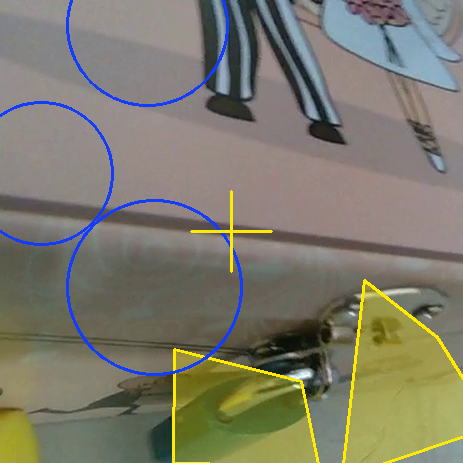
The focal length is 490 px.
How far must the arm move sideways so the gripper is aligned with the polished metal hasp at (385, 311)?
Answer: 0.7 inches to the right.
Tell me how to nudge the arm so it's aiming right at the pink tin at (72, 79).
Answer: 0.9 inches to the left / 2.6 inches up.
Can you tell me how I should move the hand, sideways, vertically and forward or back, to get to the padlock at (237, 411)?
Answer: 0.3 inches to the left / 0.2 inches up / 0.1 inches forward.
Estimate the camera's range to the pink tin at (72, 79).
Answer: Approx. 2.1 inches.
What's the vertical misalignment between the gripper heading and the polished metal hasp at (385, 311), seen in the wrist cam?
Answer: 1.2 inches up.
